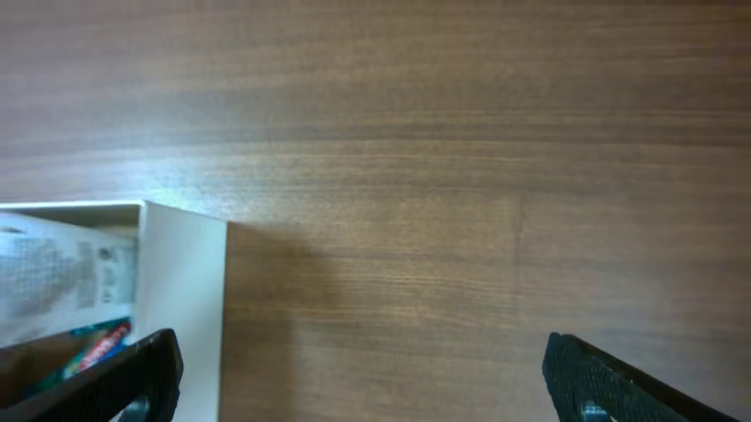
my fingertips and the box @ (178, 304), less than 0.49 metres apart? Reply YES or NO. YES
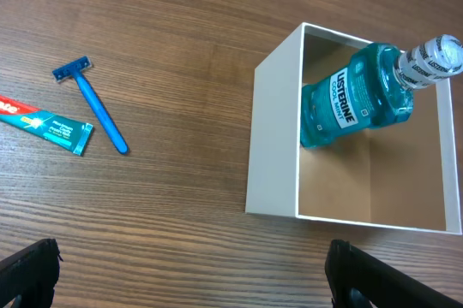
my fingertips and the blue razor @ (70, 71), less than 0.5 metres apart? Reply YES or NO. YES
